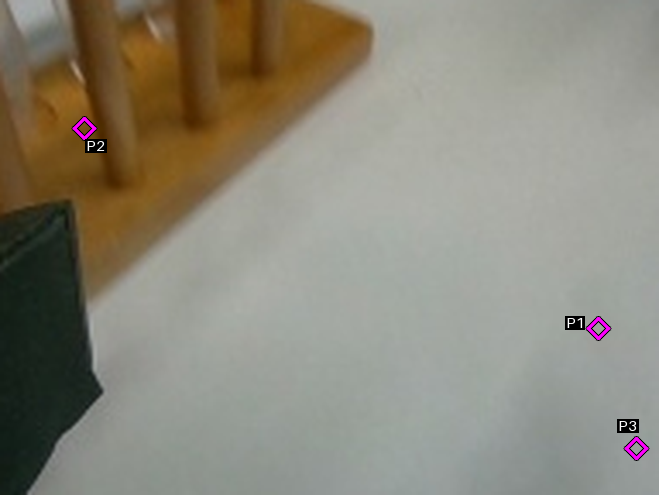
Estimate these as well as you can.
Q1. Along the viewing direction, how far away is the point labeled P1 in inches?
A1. approx. 7.4in

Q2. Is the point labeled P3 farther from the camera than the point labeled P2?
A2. nope

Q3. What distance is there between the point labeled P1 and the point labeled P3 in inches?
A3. approx. 1.3in

